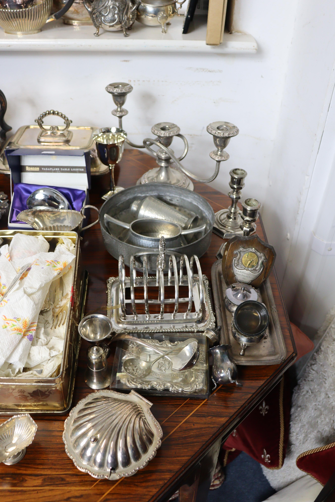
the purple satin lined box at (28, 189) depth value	1.09 m
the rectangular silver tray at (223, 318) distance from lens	0.91 m
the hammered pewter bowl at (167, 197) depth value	1.08 m
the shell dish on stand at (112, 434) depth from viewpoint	0.75 m
